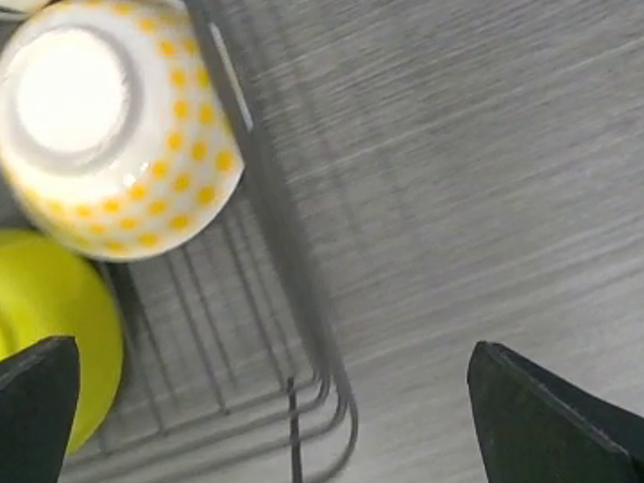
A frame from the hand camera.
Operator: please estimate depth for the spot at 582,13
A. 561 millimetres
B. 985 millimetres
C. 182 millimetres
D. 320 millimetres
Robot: D. 320 millimetres
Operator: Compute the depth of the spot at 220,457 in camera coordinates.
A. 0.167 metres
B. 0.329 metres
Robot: B. 0.329 metres
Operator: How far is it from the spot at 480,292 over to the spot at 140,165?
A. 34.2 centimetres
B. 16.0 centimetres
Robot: B. 16.0 centimetres
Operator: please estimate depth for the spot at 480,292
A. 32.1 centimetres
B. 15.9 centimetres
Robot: A. 32.1 centimetres
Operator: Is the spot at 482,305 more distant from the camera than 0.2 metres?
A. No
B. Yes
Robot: B. Yes
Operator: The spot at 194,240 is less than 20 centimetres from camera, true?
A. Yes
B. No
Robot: B. No
